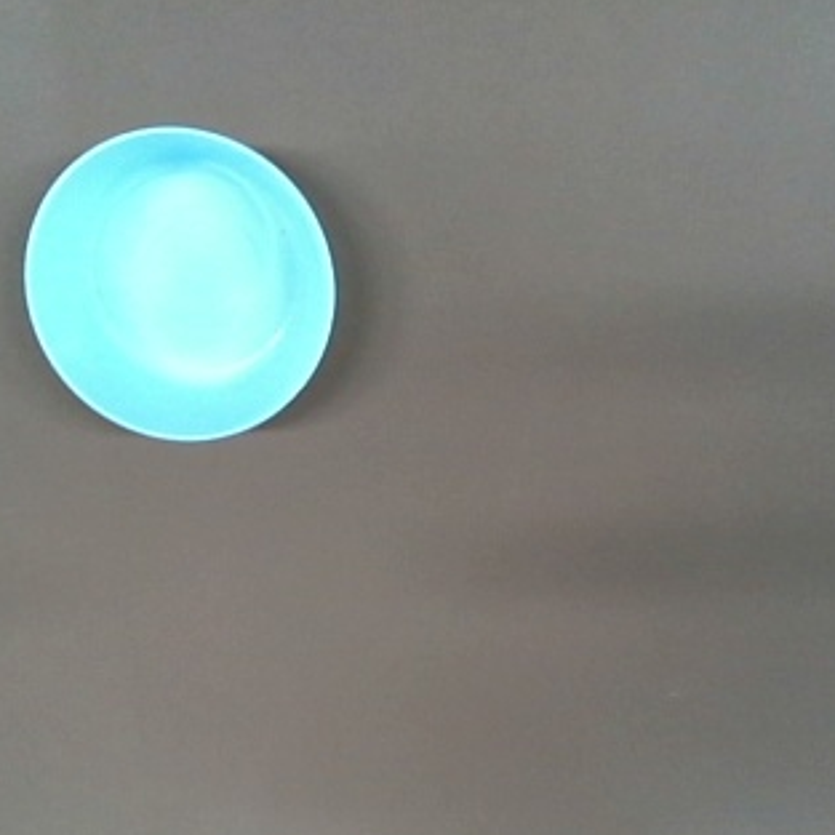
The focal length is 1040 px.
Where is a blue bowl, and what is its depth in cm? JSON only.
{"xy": [177, 281], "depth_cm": 44.1}
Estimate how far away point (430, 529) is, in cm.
49.2
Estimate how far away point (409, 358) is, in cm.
45.8
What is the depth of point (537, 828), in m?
0.566
